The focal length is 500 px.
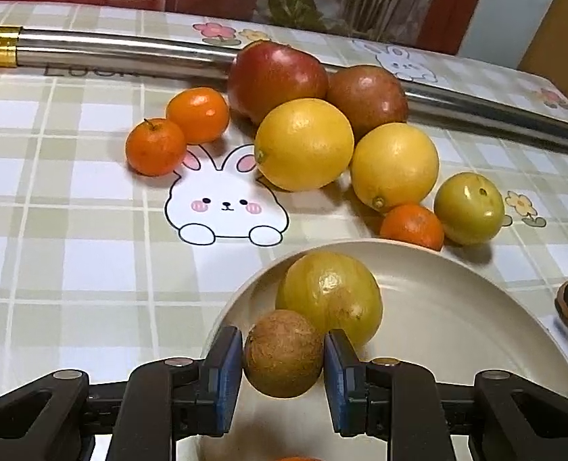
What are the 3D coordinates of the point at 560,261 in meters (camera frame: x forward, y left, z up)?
(0.344, -0.210, -0.025)

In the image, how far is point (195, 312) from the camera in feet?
0.76

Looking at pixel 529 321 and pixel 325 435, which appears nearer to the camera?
pixel 325 435

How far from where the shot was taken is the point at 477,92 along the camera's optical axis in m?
0.53

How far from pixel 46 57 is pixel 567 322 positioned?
411 mm

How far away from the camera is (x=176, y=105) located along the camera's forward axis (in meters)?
0.30

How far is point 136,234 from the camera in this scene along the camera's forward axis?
0.833 feet

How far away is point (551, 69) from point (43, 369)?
773mm

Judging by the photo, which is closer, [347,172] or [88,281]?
[88,281]

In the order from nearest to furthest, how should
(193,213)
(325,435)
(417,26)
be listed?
(325,435)
(193,213)
(417,26)

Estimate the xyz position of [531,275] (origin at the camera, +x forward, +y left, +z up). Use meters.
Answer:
(0.323, -0.173, -0.032)

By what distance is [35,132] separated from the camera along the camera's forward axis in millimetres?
285

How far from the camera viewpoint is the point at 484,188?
11.96 inches

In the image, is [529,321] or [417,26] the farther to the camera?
[417,26]

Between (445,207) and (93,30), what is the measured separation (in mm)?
326

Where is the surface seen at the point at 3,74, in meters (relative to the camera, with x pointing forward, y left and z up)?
(0.318, 0.206, 0.114)

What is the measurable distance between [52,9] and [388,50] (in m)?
0.36

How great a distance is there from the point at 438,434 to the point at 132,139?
24.2cm

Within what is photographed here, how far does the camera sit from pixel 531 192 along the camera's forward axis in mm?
402

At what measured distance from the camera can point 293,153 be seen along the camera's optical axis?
28.2cm

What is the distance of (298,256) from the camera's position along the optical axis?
0.24m

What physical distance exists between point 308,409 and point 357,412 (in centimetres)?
10.9

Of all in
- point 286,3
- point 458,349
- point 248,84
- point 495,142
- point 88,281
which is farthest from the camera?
point 286,3
